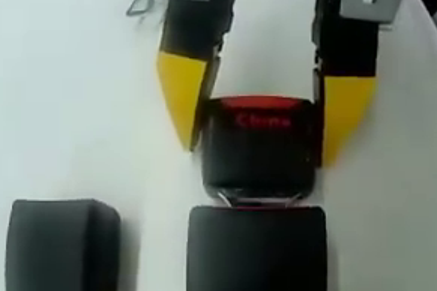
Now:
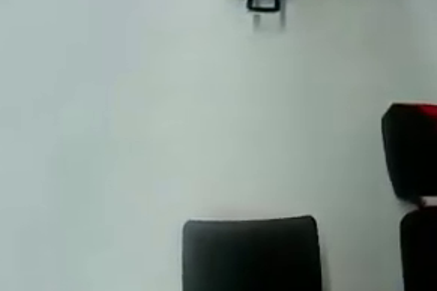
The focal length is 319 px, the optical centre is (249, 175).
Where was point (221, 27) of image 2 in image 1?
[121, 19]
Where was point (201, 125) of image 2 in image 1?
[78, 107]
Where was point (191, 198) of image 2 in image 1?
[55, 171]
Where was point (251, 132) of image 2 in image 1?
[114, 113]
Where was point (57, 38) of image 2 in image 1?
[2, 35]
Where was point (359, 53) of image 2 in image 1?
[245, 34]
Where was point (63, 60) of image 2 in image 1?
[1, 54]
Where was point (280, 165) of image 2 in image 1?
[129, 143]
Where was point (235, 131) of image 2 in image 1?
[101, 112]
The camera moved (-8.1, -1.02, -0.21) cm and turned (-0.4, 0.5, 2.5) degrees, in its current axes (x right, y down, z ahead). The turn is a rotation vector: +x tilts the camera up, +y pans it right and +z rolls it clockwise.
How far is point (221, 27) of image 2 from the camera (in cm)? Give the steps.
Same point in image 1: (121, 19)
Lens distortion: too large to triangulate
Estimated depth ≈ 20.0 cm
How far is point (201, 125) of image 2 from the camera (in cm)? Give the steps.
Same point in image 1: (78, 107)
Lens distortion: too large to triangulate
Estimated depth ≈ 17.1 cm
